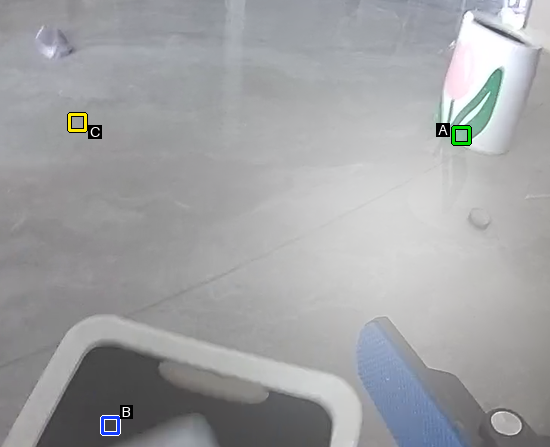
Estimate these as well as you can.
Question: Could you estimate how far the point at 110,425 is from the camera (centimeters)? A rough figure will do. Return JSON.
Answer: {"result_cm": 31}

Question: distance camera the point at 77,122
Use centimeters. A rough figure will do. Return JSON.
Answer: {"result_cm": 93}

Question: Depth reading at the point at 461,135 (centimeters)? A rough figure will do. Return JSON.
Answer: {"result_cm": 105}

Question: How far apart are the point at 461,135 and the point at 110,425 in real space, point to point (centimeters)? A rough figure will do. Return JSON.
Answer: {"result_cm": 100}

